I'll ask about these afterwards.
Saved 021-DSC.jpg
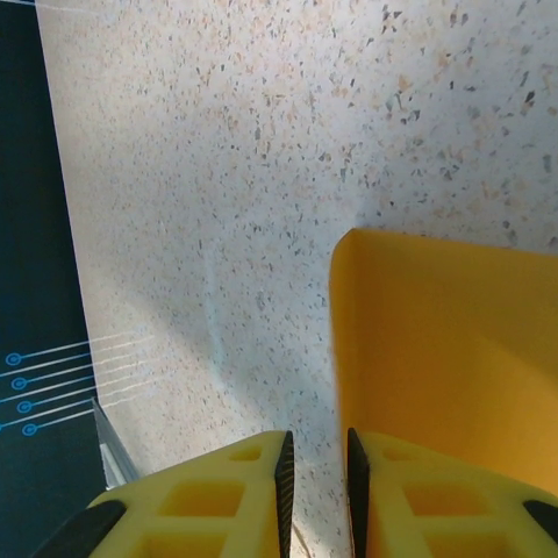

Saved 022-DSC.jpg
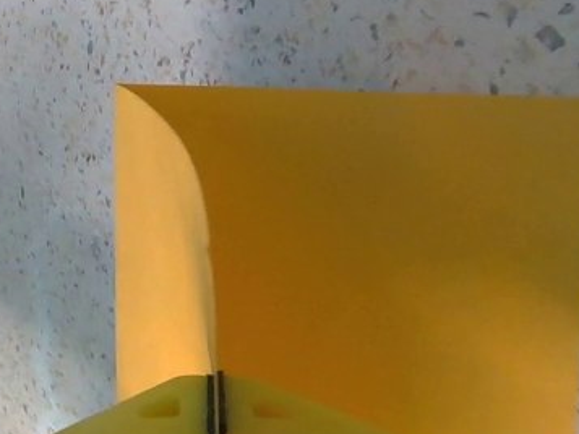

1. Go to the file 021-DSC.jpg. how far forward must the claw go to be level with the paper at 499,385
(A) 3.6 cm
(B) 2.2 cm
(B)
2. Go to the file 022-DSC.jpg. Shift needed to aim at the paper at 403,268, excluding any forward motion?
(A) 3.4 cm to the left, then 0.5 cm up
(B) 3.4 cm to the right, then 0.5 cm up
(B)
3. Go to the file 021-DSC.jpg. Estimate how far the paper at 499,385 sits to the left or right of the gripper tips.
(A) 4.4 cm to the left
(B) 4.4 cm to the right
(B)
